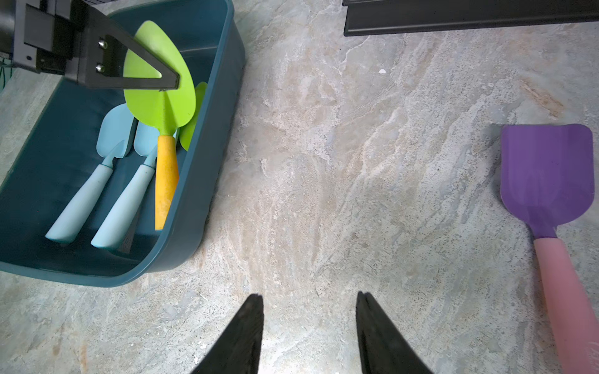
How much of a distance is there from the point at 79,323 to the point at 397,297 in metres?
0.356

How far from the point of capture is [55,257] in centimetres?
23.0

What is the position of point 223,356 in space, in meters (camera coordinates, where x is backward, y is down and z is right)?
(-0.061, 0.047, -0.023)

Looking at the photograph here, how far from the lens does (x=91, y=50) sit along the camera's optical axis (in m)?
0.207

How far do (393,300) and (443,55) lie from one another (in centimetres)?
28.4

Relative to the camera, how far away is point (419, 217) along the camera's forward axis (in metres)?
0.210

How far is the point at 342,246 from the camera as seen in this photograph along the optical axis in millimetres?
216

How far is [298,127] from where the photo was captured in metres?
0.271

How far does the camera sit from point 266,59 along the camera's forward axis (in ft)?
1.049

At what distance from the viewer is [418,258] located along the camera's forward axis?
0.199 metres

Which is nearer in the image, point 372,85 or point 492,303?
point 492,303

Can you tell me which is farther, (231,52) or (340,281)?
(231,52)

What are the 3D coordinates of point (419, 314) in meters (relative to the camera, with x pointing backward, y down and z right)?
(-0.186, 0.106, 0.103)

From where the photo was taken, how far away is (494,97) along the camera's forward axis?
23.8 cm

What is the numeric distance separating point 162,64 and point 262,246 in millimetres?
216

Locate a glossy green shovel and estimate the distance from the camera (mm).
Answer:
(162, 103), 252 mm

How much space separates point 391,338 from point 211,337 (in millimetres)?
212

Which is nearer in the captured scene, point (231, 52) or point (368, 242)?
point (368, 242)
